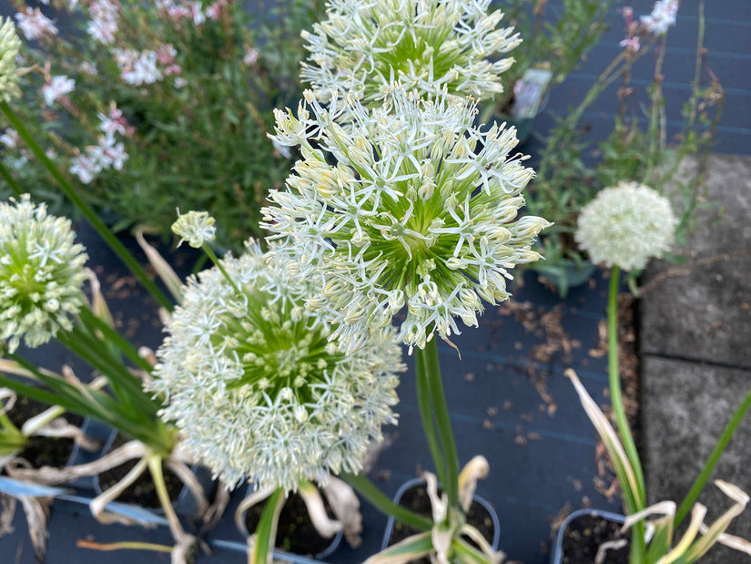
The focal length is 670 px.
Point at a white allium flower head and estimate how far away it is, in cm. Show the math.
Location: (401, 214)
Edges: (273, 138), (538, 258)
Size in pixels = √((538 - 273)² + (258 - 138)²) = 291 px
Physical size ≈ 14.7 cm
Depth = focal length · physical size / size in pixels = 670 · 14.7 / 291 = 33.8 cm
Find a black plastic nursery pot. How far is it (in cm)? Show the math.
Location: (147, 485)
Edges: (95, 476), (209, 497)
Size in pixels = √((209 - 95)² + (497 - 476)²) = 116 px
Physical size ≈ 12.4 cm
Depth = focal length · physical size / size in pixels = 670 · 12.4 / 116 = 71.6 cm
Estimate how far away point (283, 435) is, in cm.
41.8
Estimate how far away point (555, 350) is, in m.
0.894
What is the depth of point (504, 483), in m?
0.796
